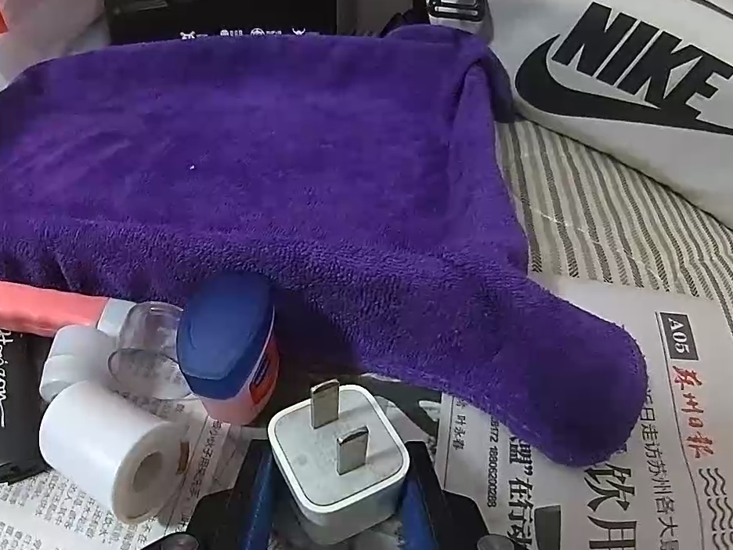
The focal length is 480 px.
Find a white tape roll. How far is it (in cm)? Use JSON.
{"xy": [129, 458], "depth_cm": 10.0}
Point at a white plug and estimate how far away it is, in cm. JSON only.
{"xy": [342, 458], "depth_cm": 9.7}
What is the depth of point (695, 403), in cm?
12.7
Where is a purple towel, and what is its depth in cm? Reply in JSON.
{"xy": [325, 165], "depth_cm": 21.3}
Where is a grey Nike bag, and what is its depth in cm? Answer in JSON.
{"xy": [655, 23], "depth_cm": 15.9}
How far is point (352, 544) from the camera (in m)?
0.113
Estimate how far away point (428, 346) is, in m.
0.129
